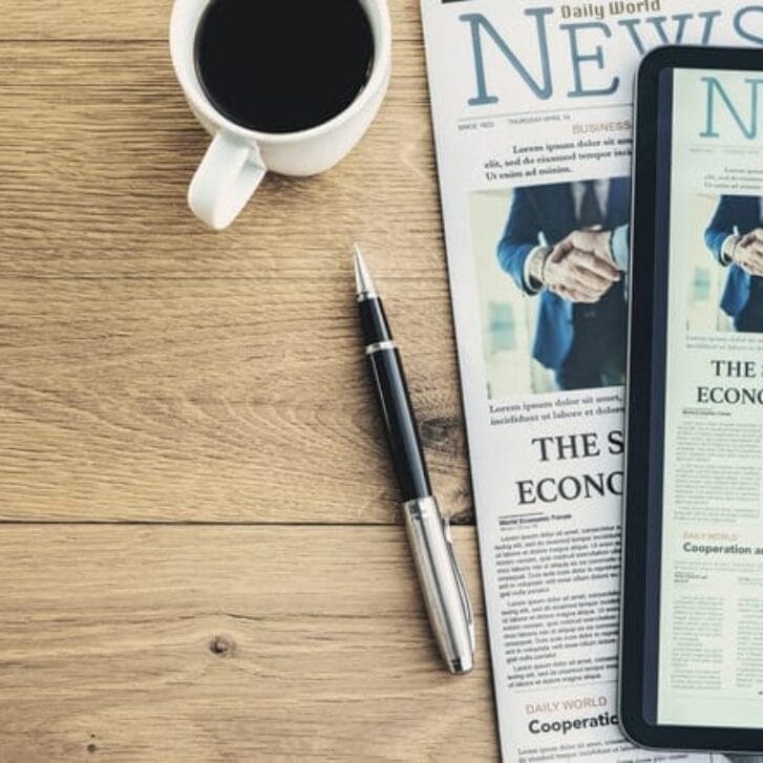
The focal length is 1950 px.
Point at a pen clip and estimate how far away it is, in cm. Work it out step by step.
Position in the image: (460, 584)
Edge pixels: (443, 516), (475, 648)
Apparent size = sqrt((475 - 443)^2 + (648 - 516)^2) = 136 px
Real size ≈ 4.6 cm
Distance = focal length * real size / apparent size = 1950 * 4.6 / 136 = 66.0 cm
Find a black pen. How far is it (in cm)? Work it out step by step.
Position in the image: (415, 486)
Edge pixels: (355, 250), (465, 672)
Apparent size = sqrt((465 - 355)^2 + (672 - 250)^2) = 436 px
Real size ≈ 14.8 cm
Distance = focal length * real size / apparent size = 1950 * 14.8 / 436 = 66.2 cm
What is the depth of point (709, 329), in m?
0.669
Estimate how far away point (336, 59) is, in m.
0.633
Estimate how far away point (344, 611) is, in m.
0.669
